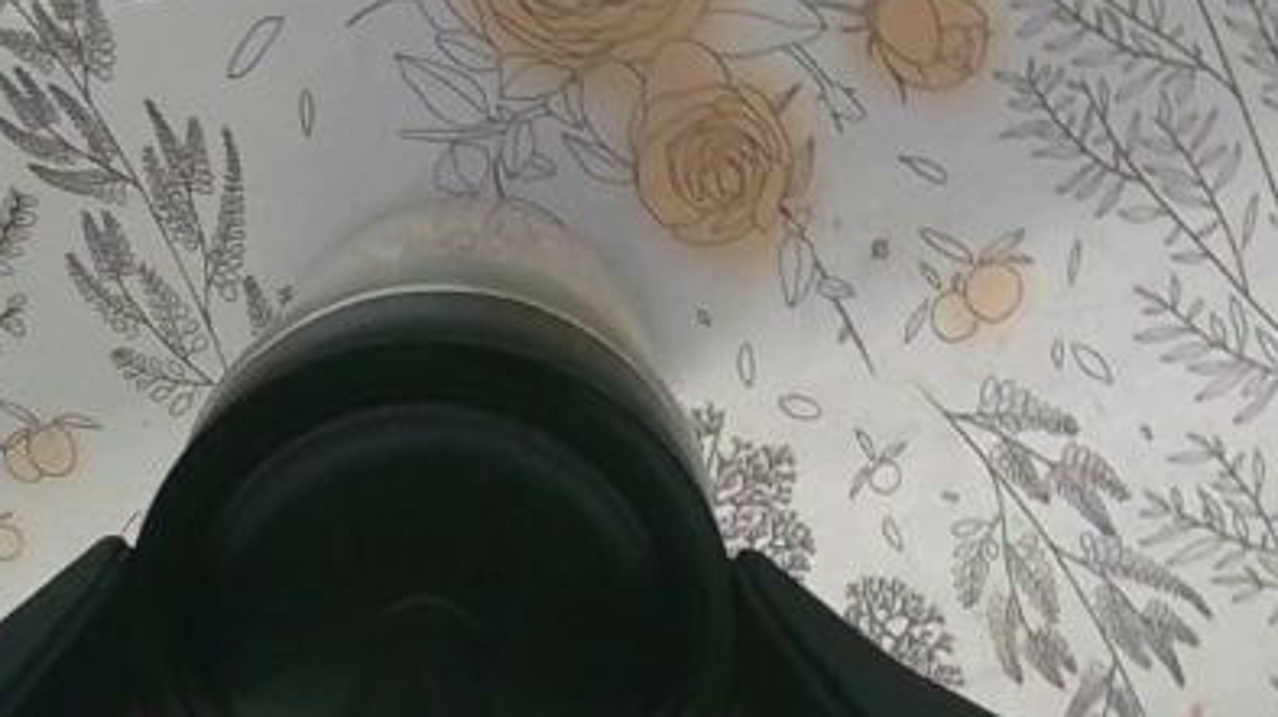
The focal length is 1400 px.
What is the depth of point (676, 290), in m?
0.238
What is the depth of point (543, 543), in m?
0.130
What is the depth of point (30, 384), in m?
0.247
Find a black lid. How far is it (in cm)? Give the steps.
Position in the image: (429, 543)
Endpoints: (150, 698), (710, 512)
Apparent size = sqrt((710 - 150)**2 + (698 - 512)**2) = 590 px
Actual size ~ 5.7 cm
Depth = focal length * actual size / apparent size = 1400 * 5.7 / 590 = 13.5 cm
